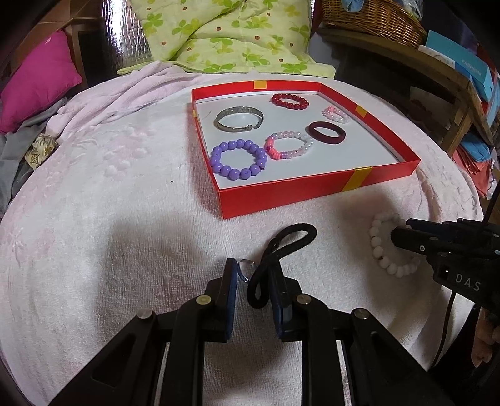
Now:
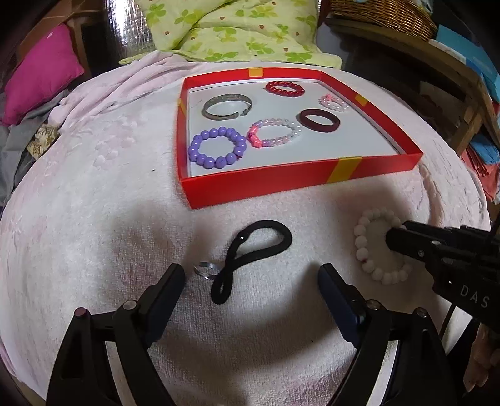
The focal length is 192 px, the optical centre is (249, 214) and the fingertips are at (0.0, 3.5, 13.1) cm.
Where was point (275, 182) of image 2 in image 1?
[299, 192]
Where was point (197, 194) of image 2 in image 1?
[231, 204]
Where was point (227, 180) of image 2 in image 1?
[258, 191]
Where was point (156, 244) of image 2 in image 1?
[189, 255]
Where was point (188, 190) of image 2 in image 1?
[222, 201]
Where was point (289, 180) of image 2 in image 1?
[311, 190]
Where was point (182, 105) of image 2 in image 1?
[197, 117]
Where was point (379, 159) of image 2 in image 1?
[385, 167]
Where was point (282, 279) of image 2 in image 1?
[314, 278]
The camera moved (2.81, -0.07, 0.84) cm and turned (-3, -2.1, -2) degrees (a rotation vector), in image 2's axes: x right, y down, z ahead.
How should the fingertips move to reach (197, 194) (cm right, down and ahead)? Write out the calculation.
In image 1: (231, 204)
Lens distortion: small
Corrected for the turn = (231, 204) rotated by (3, 2.1, 2) degrees = (239, 193)
Parallax in x = 239 - 197 = 42 px
Pixels from centre = 239 - 249 = -10 px
Depth = (focal length * move right - pixels from centre * move ahead) / parallax = (192 * 2.81 - (-10) * 0.84) / 42 = (539.52 - (-8.4)) / 42 = 547.92 / 42 = 13.0 cm
Right of the camera = (x - centre x) * depth / focal length = (197 - 249) * 13.0 / 192 = -3.5 cm
Down from the camera = (y - centre y) * depth / focal length = (194 - 214) * 13.0 / 192 = -1.4 cm
From the fingertips = (right, down, depth) - fingertips = (-3.5, -1.4, 13.0) - (0.0, 3.5, 13.1) = (-3.5, -4.9, -0.1) cm
Is that point where the fingertips would close? no
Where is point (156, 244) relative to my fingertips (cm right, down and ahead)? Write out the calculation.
In image 1: (189, 255)
Lens distortion: too large to triangulate
Estimated depth ~ 12.7 cm
Right of the camera ~ -6.8 cm
Down from the camera ~ 2.2 cm
From the fingertips = (right, down, depth) - fingertips = (-6.8, 2.2, 12.7) - (0.0, 3.5, 13.1) = (-6.8, -1.3, -0.4) cm
Is that point where the fingertips would close? no
